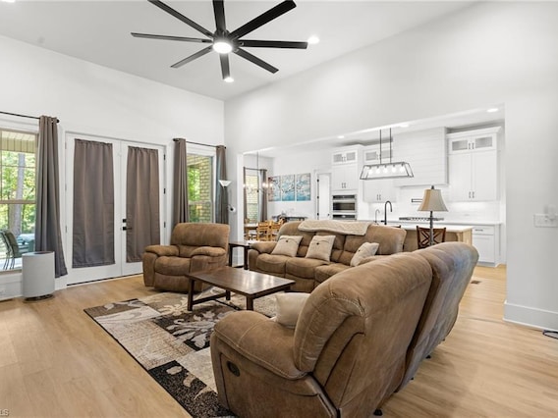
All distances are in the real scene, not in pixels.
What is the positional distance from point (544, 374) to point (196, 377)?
8.62 feet

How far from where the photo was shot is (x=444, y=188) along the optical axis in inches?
281

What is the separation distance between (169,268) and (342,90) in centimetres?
380

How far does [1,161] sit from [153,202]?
2.22 metres

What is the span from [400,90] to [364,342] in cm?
393

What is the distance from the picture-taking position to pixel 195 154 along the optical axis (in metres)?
6.60

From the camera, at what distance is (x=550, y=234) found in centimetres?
316

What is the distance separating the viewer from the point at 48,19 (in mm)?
3960

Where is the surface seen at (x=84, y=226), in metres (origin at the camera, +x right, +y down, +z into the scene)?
(-3.18, 0.28, 5.09)

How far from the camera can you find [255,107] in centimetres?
636

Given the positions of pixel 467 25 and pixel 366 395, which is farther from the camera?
pixel 467 25

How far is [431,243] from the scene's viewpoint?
4.61 m

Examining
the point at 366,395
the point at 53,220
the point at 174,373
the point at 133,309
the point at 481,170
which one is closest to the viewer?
the point at 366,395

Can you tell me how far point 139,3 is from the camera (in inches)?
143

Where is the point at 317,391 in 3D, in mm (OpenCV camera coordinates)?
(178, 835, 1417)

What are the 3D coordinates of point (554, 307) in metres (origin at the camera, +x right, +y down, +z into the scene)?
(2.81, 1.01, 3.14)

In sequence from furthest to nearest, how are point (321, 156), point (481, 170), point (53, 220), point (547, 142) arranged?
point (321, 156)
point (481, 170)
point (53, 220)
point (547, 142)

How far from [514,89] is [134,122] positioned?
18.6 feet

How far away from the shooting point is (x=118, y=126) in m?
5.45

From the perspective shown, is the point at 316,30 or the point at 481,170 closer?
the point at 316,30

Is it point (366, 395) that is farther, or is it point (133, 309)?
point (133, 309)

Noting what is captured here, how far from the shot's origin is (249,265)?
5093 mm

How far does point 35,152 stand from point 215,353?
15.3ft
